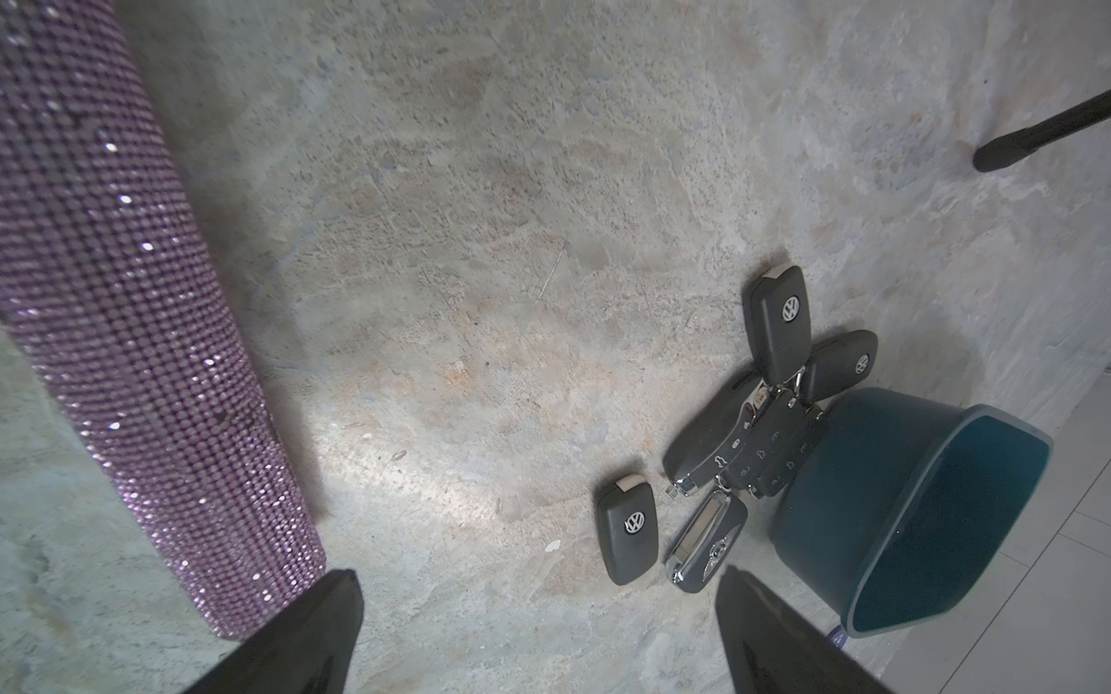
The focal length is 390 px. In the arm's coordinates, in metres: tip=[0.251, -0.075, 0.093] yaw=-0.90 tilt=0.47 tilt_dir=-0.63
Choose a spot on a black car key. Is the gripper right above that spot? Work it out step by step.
Black car key: at (777, 307)
Going straight down, the gripper lands at: (456, 427)
Gap right in the picture ≈ 0.166 m
Gap up in the picture ≈ 0.037 m
Picture right, in the arm's axes = (cos(yaw), sin(yaw)) = (cos(-0.90), sin(-0.90)) = (0.622, -0.783)
Picture up, in the arm's axes = (-sin(yaw), cos(yaw)) = (0.783, 0.622)
Move = gap right · picture right + gap up · picture up = 0.166 · (0.622, -0.783) + 0.037 · (0.783, 0.622) = (0.132, -0.107) m
New position = tip + move = (0.251, -0.075) + (0.132, -0.107) = (0.383, -0.182) m
Length of the move = √(0.132² + (-0.107)²) = 0.170 m
Lined up (within 0.02 m)? 0.170 ≥ 0.02, so no
